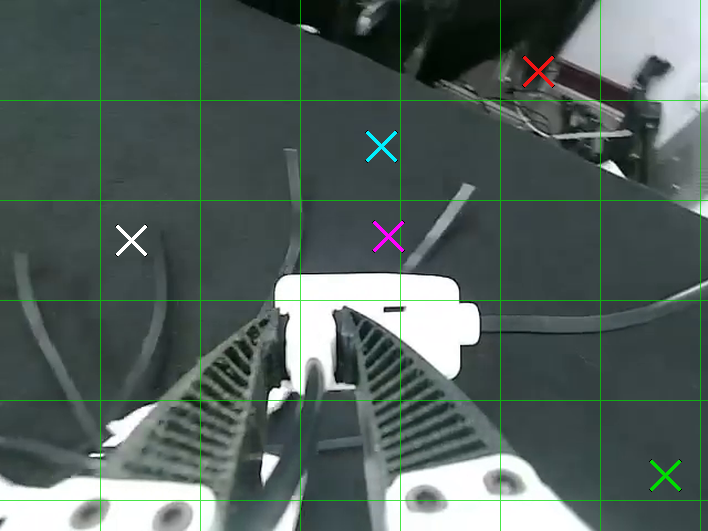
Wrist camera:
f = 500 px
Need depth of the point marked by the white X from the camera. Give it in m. The depth is 0.239m.
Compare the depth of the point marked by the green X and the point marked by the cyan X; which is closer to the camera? The point marked by the green X, I think.
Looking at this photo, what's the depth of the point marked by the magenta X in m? I'd estimate 0.270m.
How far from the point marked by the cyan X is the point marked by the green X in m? Close to 0.222m.
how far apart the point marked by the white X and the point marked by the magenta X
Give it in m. It comes to 0.129m.
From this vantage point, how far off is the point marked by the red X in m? 1.428m, roughly.
